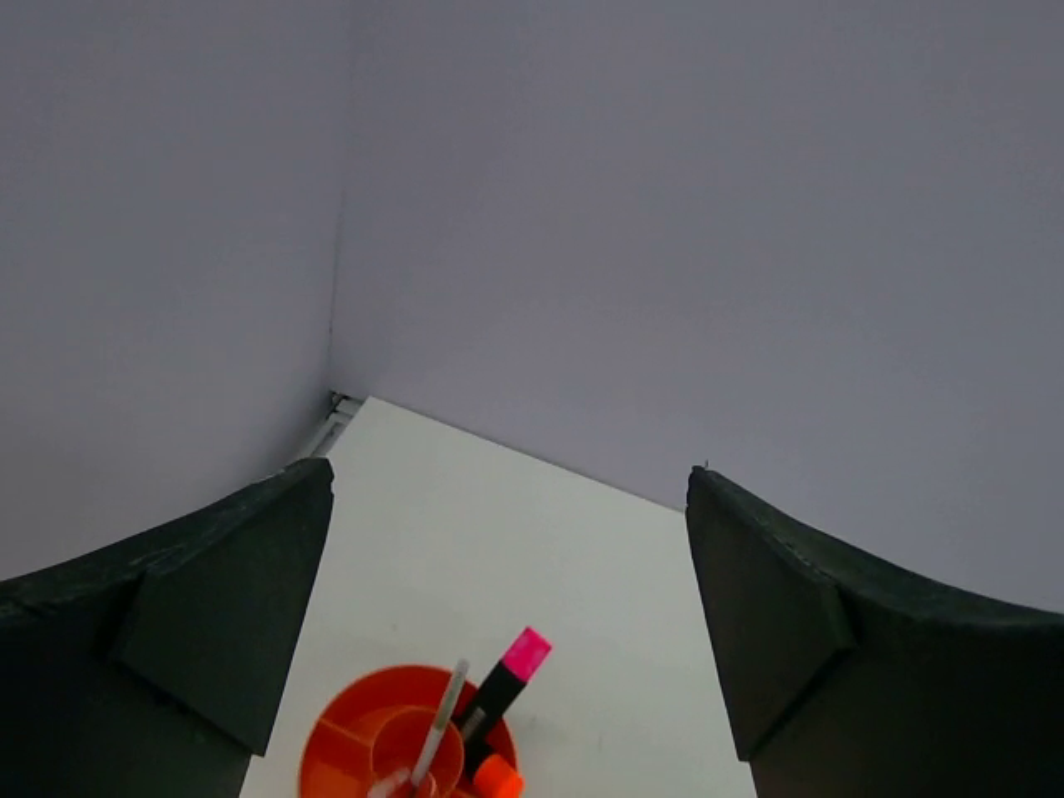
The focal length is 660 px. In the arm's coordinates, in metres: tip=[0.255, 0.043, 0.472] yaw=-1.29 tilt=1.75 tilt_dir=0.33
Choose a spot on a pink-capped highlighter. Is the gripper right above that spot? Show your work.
Pink-capped highlighter: pixel (529, 649)
Spot straight below the gripper: below the image
Gap right in the image ≈ 0.094 m
Gap up in the image ≈ 0.151 m
Image right, in the arm's axes = (cos(yaw), sin(yaw)) = (cos(-1.29), sin(-1.29)) = (0.277, -0.961)
Image up, in the arm's axes = (-sin(yaw), cos(yaw)) = (0.961, 0.277)
Move = gap right × image right + gap up × image up = 0.094 × (0.277, -0.961) + 0.151 × (0.961, 0.277) = (0.171, -0.049) m
Target = tip + move = (0.255, 0.043) + (0.171, -0.049) = (0.426, -0.006) m
Length of the move = √(0.171² + (-0.049)²) = 0.178 m
Lined up (within 0.02 m)? 0.178 ≥ 0.02, so no
